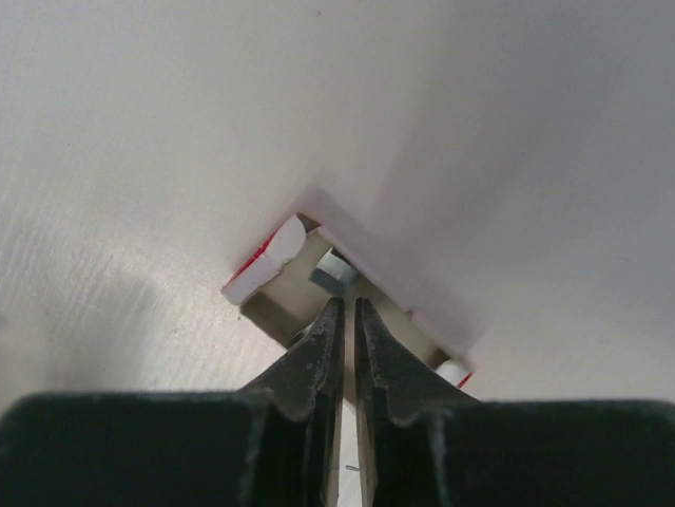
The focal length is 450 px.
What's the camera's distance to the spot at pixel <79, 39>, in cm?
The spot at pixel <79, 39> sits about 13 centimeters away.
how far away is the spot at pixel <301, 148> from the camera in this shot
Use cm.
14 centimeters from the camera.
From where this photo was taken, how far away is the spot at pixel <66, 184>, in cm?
About 14 centimeters.
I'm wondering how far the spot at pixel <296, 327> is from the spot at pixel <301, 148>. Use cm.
6 centimeters or so.
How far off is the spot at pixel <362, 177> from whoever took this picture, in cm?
Somewhere near 14 centimeters.
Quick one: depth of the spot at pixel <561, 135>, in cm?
It's roughly 13 centimeters from the lens.
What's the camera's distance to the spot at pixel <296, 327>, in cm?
Roughly 16 centimeters from the viewpoint.
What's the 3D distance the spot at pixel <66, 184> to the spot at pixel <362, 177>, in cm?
It comes to 9 centimeters.
